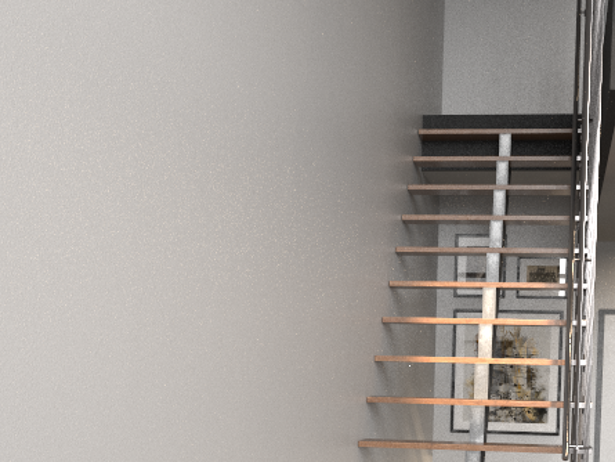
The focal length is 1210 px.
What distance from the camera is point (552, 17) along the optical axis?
9.82 metres

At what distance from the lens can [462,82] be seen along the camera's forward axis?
9.91 metres

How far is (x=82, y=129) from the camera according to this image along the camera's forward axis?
2686mm

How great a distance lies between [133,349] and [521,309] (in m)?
6.99

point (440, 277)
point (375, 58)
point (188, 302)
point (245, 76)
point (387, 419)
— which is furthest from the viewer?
point (440, 277)

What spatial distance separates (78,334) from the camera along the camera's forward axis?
2625mm

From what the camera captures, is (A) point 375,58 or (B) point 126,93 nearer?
(B) point 126,93

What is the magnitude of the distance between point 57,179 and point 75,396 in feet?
1.49

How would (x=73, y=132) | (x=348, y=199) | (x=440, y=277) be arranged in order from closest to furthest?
(x=73, y=132), (x=348, y=199), (x=440, y=277)

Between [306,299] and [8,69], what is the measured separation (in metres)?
2.65

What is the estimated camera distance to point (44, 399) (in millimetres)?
2448

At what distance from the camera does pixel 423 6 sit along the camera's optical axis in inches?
340

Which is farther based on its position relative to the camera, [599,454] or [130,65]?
[599,454]

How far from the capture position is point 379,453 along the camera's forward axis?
6.81 metres

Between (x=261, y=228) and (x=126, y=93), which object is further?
(x=261, y=228)

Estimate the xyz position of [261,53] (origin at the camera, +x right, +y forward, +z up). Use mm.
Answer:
(-148, 4216, 578)

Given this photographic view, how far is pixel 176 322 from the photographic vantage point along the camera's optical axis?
3.27 metres

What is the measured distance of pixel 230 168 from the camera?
382 cm

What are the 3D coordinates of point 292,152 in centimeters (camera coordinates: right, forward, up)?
(-5, 466, 28)

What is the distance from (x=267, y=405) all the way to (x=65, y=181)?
1.84 m

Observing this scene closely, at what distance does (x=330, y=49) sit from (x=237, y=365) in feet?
6.46

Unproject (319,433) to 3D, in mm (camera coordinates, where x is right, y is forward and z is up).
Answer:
(51, 5151, -865)

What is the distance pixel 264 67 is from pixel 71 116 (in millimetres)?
1687
